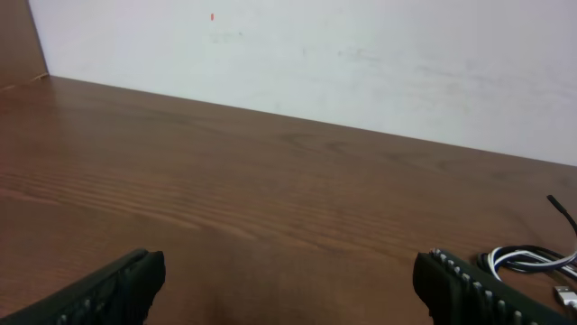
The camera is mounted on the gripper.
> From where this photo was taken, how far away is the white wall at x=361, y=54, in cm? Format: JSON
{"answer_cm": 54.8}
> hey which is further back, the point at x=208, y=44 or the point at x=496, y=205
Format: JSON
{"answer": "point at x=208, y=44"}
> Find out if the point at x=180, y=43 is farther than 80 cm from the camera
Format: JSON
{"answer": false}
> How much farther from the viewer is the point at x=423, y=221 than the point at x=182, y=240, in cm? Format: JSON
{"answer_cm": 8.4}
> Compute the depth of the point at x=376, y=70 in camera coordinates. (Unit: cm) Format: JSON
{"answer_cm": 55.9}
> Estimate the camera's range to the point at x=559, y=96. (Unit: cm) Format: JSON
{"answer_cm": 55.4}
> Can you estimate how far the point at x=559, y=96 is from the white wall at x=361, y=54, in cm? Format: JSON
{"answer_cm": 38.9}
